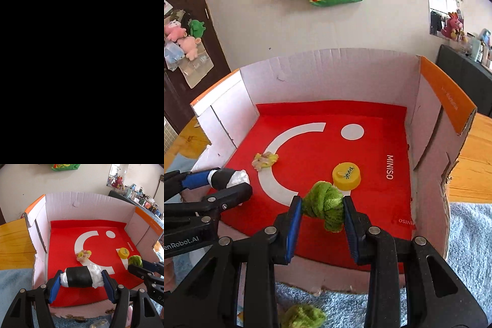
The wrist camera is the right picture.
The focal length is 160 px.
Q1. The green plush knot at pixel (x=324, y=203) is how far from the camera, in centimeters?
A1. 10.6 centimeters

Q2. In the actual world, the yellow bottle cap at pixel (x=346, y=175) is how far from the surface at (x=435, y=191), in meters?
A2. 0.089 meters

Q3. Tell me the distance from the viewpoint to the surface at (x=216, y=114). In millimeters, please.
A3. 180 millimeters

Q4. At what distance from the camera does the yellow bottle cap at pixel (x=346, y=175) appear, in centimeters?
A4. 15.8 centimeters

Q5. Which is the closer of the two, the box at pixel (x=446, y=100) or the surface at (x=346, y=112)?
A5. The box at pixel (x=446, y=100)

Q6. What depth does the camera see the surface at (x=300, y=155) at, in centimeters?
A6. 20.3 centimeters

